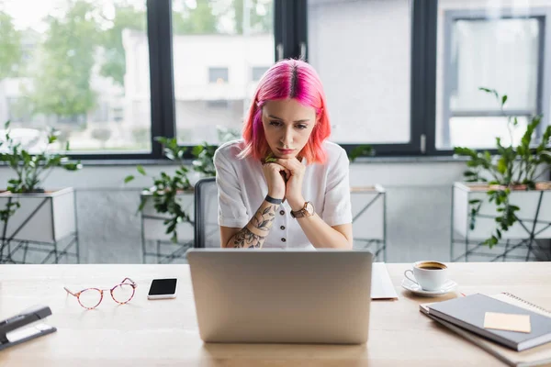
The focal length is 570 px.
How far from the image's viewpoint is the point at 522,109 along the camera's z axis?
10.6 ft

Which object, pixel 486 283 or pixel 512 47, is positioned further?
pixel 512 47

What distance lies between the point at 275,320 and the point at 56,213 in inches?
84.3

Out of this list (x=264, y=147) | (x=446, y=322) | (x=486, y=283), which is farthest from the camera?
(x=264, y=147)

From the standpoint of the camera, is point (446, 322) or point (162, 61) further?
point (162, 61)

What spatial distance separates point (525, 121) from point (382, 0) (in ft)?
3.51

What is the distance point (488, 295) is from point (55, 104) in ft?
9.15

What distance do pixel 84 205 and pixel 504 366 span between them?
2.76m

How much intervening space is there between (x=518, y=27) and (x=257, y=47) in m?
1.46

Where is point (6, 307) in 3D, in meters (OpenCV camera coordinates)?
(-0.59, 0.27, 1.25)

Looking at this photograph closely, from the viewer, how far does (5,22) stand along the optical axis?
3.24 meters

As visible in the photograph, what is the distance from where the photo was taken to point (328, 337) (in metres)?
1.02

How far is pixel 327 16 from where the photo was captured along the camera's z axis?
3170 mm

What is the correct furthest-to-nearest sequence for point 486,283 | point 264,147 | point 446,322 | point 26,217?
point 26,217
point 264,147
point 486,283
point 446,322

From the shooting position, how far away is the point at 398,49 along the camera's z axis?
10.5 feet

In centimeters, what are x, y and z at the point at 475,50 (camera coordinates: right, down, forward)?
(113, -75, 319)

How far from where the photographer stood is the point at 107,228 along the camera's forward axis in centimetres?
329

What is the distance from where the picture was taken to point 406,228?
3.26 m

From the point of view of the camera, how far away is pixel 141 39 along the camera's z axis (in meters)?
3.23

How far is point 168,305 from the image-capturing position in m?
1.25

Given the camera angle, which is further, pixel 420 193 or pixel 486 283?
pixel 420 193

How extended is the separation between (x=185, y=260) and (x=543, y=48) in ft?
7.77

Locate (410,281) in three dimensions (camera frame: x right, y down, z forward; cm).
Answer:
(32, 24, 136)
